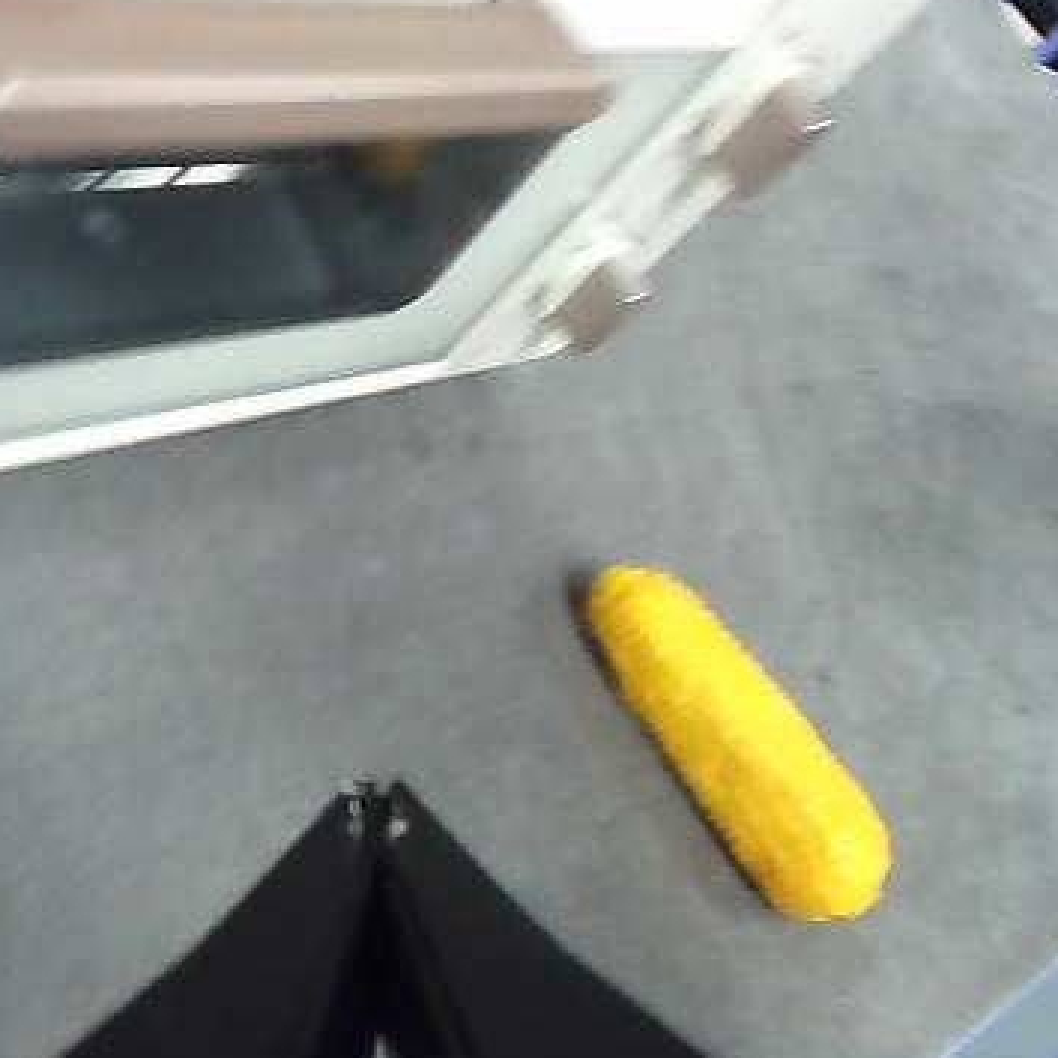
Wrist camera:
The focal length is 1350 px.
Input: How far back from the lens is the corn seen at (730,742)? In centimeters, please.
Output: The depth is 42.9 cm.
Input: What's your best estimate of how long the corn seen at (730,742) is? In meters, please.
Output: About 0.135 m, I think.
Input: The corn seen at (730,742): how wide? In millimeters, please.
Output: 44 mm
